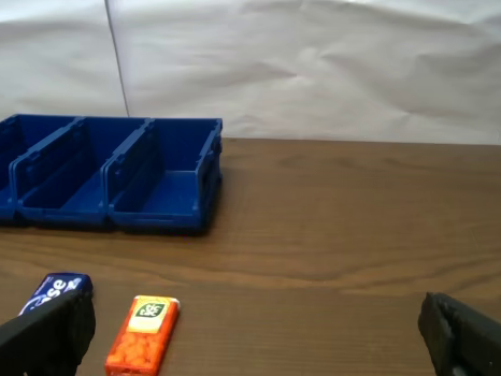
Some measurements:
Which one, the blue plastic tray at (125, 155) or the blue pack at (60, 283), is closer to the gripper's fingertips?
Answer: blue pack
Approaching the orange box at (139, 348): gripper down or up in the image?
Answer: down
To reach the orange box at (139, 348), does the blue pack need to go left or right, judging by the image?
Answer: right
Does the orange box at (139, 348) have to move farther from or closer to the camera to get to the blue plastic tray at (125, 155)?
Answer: farther
